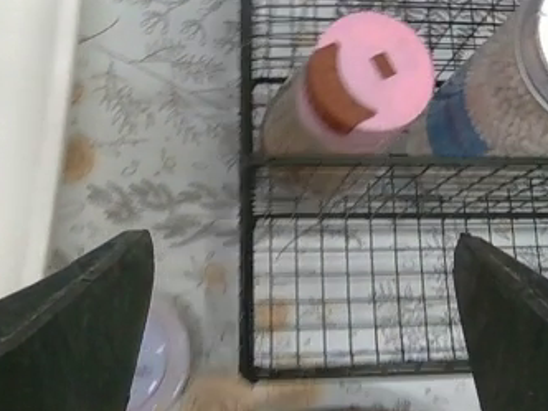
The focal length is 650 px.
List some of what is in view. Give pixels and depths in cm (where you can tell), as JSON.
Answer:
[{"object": "pink cap", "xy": [363, 76], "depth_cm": 23.1}, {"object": "wire basket", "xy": [487, 182]}]

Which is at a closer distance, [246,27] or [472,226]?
[246,27]

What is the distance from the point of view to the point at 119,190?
366 millimetres

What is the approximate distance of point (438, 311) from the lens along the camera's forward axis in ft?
1.190

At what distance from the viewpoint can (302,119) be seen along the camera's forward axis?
24.8 cm

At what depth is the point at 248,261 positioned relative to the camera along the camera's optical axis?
1.051 ft

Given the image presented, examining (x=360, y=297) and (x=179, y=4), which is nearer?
(x=360, y=297)

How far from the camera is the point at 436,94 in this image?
0.294m

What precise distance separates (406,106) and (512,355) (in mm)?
137

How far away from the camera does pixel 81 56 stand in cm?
37.8

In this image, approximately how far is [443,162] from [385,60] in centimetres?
4.5

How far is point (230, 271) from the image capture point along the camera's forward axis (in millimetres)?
361

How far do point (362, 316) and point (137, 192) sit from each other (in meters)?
0.143

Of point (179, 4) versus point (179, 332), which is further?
point (179, 4)

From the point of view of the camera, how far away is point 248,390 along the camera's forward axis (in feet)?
1.149

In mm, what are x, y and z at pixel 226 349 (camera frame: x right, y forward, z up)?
(-25, 354, -77)

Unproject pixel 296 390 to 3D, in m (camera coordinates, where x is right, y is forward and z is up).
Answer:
(0.012, 0.351, -0.099)

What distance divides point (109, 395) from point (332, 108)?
13.6 cm
